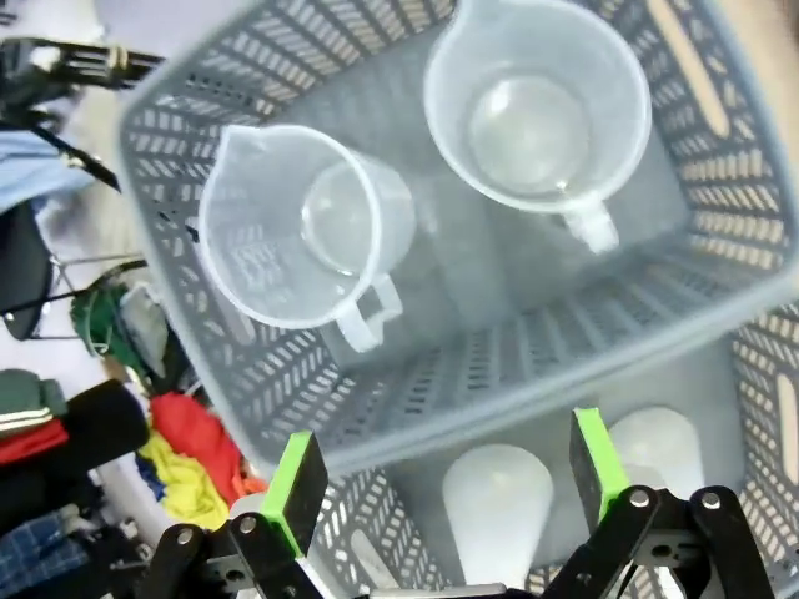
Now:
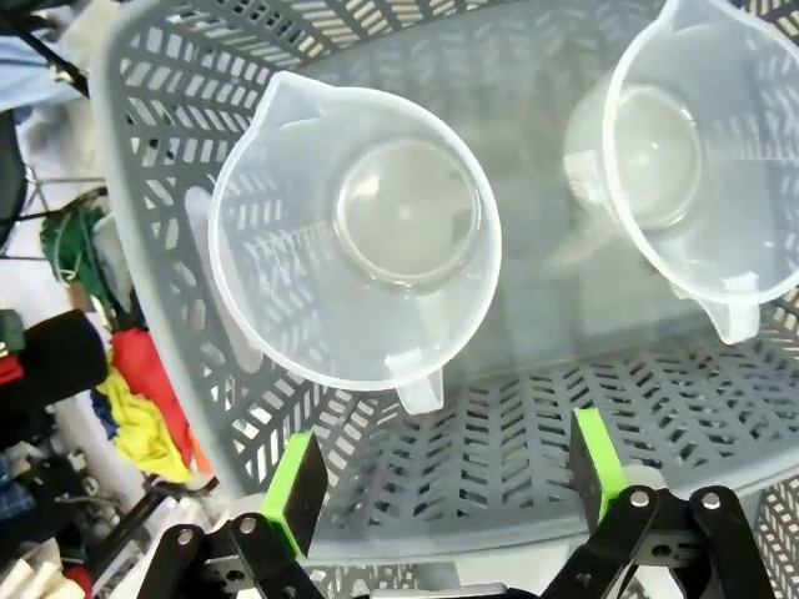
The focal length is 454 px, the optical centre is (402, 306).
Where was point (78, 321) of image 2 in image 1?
[115, 389]
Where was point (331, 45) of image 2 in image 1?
[279, 103]
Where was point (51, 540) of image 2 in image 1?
[107, 595]
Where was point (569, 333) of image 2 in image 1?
[503, 292]
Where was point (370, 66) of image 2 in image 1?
[311, 114]
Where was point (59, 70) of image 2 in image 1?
[71, 157]
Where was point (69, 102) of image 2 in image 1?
[82, 189]
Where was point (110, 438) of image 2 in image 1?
[158, 499]
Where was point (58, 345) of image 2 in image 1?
[99, 411]
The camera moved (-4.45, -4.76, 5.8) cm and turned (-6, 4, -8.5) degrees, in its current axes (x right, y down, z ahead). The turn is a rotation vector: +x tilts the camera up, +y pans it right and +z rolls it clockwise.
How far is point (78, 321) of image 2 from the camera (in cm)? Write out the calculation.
In image 1: (115, 389)
Lens distortion: too large to triangulate
Depth by eye ~ 103.0 cm
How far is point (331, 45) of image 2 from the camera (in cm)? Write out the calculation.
In image 1: (279, 103)
Lens distortion: too large to triangulate
Depth by eye ~ 21.1 cm
